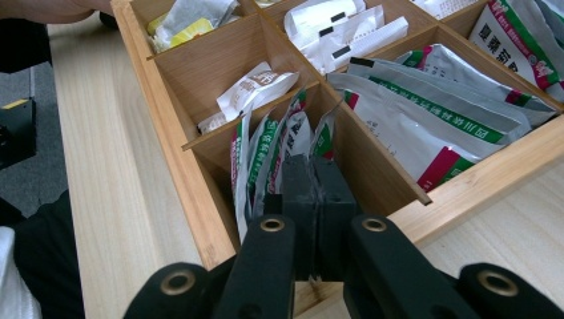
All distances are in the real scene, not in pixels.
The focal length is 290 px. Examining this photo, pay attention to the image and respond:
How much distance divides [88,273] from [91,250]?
0.047 feet

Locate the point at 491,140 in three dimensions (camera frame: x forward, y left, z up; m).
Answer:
(0.114, -0.083, 0.008)

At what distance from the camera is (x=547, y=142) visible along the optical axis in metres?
0.11

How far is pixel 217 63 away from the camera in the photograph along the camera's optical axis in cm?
18.4

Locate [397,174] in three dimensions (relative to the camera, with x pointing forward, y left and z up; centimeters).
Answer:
(11.0, -4.4, -0.6)

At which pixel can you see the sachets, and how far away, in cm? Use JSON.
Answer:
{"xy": [426, 113], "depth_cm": 11.9}

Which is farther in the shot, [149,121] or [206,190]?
[149,121]

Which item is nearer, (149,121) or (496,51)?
(496,51)

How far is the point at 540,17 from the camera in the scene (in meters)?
0.12

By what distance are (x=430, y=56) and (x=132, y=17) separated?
179mm

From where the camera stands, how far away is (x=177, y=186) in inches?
4.62

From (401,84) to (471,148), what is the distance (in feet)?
0.13

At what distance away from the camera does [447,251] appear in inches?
6.35

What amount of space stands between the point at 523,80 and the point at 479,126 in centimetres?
3.2

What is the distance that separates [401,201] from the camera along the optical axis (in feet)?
0.38

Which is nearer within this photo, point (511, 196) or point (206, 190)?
point (206, 190)

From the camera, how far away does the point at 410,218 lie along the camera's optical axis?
100mm

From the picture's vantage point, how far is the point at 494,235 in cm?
16.3
